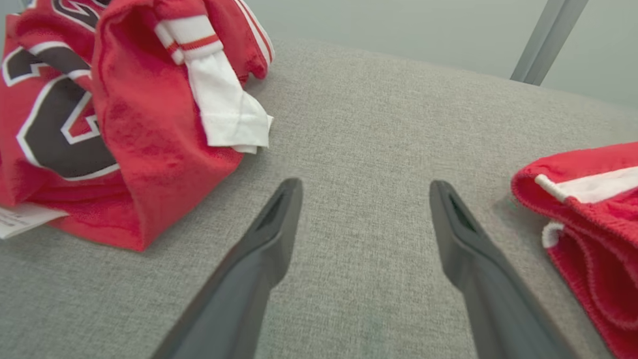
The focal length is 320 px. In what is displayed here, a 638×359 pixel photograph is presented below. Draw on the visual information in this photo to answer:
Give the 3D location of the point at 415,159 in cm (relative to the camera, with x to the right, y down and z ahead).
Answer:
(7.1, -1.5, 22.8)

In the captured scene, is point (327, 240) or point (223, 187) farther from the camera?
point (223, 187)

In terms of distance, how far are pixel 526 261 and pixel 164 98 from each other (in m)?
0.207

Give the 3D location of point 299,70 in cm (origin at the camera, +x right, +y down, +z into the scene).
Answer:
(-1.8, -10.7, 31.3)

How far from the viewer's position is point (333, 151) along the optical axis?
0.749 feet

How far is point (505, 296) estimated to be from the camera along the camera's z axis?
63mm

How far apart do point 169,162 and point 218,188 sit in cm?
5.5

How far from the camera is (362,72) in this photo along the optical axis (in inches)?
12.89

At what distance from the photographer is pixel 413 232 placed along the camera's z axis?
183mm

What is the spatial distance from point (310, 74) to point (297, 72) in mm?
13

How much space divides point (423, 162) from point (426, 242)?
0.222 feet

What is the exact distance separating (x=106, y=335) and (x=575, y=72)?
0.836 meters

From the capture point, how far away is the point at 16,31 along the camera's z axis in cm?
13.7

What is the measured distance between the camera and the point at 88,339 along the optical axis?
5.62 inches

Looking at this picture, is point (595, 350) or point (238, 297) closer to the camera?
point (238, 297)

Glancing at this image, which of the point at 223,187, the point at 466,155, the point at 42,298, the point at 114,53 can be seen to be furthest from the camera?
the point at 466,155

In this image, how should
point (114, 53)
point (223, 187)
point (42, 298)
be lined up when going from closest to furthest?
point (114, 53) → point (42, 298) → point (223, 187)

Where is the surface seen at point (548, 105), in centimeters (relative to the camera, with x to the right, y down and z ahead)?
(24.8, -8.0, 31.7)

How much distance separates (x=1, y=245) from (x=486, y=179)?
28.6cm

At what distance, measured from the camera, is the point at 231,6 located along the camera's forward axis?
207 millimetres

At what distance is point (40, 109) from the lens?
152mm

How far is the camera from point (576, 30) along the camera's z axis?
559 millimetres
